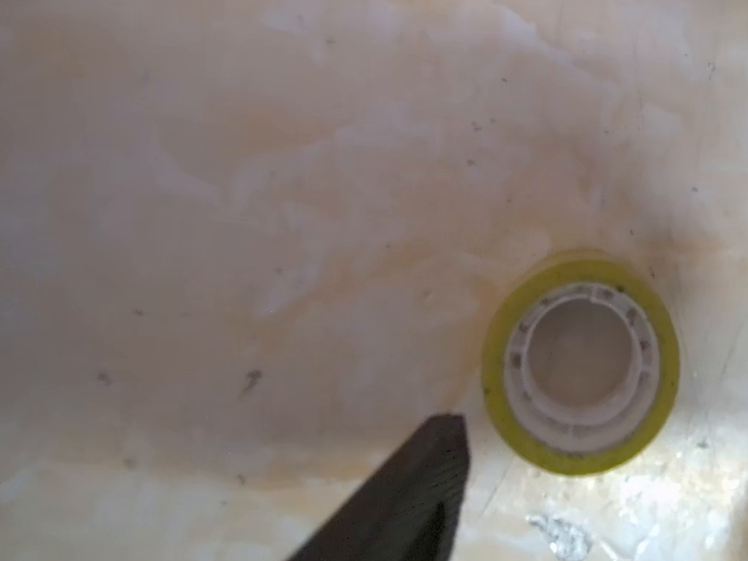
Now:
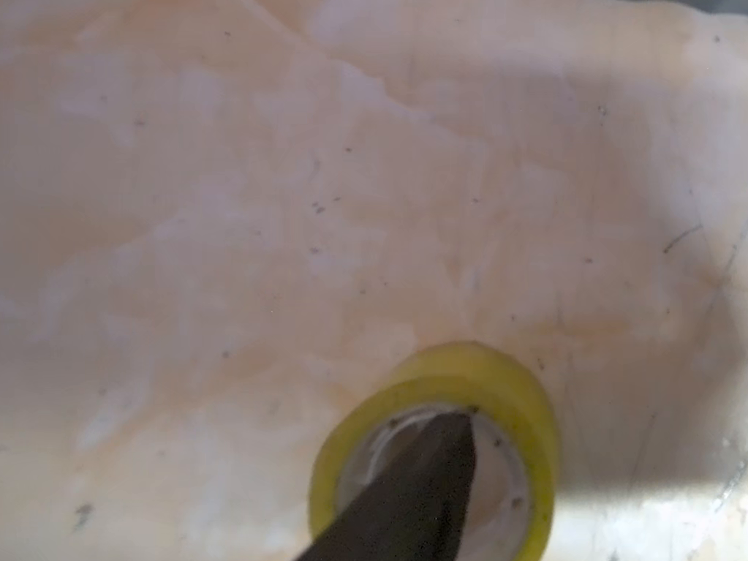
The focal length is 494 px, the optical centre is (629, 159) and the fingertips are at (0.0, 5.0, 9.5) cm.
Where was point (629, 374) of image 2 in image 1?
[723, 286]
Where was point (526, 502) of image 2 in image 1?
[653, 375]
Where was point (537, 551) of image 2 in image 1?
[663, 415]
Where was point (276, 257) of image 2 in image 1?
[437, 166]
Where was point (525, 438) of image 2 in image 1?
[659, 318]
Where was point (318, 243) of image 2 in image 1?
[474, 156]
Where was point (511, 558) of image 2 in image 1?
[639, 421]
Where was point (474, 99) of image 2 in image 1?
[609, 48]
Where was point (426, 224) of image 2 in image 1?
[565, 148]
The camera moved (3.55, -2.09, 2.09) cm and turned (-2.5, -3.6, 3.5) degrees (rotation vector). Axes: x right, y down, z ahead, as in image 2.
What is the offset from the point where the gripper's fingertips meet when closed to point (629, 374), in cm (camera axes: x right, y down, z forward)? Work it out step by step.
Match in image 1: (723, 286)
Lens distortion: small
Corrected for the turn = (723, 286) rotated by (2.5, 3.6, -3.5) degrees = (761, 258)
Shift in x = 761 − 629 = 132 px
Pixels from centre = 761 − 629 = 132 px
Depth = (focal length × move right − pixels from centre × move ahead) / shift = (494 × 3.55 − 132 × 2.09) / 132 = (1753.7 − 275.88) / 132 = 1477.82 / 132 = 11.2 cm
Right of the camera ≈ 0.0 cm
Down from the camera ≈ 4.5 cm
From the fingertips = (right, down, depth) − fingertips = (0.0, 4.5, 11.2) − (0.0, 5.0, 9.5) = (0.0, -0.5, 1.7) cm
Between the fingers? no
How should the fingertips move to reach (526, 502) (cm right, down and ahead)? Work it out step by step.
Match in image 1: (653, 375)
Lens distortion: small
Corrected for the turn = (653, 375) rotated by (2.5, 3.6, -3.5) degrees = (696, 348)
Shift in x = 696 − 526 = 170 px
Pixels from centre = 696 − 629 = 67 px
Depth = (focal length × move right − pixels from centre × move ahead) / shift = (494 × 3.55 − 67 × 2.09) / 170 = (1753.7 − 140.03) / 170 = 1613.67 / 170 = 9.5 cm
Right of the camera ≈ -2.0 cm
Down from the camera ≈ 6.2 cm
From the fingertips = (right, down, depth) − fingertips = (-2.0, 6.2, 9.5) − (0.0, 5.0, 9.5) = (-2.0, 1.2, 0.0) cm
Between the fingers? maybe
